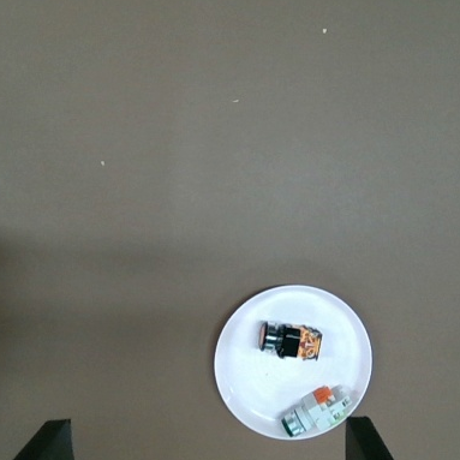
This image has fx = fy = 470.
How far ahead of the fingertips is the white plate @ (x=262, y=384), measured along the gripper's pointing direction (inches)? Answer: 14.8 inches in the pointing direction.
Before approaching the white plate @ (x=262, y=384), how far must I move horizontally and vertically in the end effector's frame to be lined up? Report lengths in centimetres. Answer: It's 4.2 centimetres to the right and 13.6 centimetres down in the gripper's frame.
